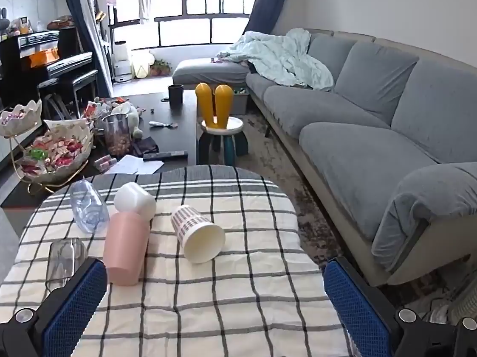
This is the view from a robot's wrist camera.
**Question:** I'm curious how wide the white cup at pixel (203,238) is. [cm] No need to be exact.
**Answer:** 6cm.

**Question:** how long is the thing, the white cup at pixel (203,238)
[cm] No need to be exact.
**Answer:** 10cm.

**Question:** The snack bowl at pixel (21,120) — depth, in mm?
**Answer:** 599mm.

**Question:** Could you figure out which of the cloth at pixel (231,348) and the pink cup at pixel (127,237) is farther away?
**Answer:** The pink cup.

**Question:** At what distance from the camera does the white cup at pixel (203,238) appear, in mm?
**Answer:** 401mm.

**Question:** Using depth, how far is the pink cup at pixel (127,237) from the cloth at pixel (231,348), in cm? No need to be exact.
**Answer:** 23cm.

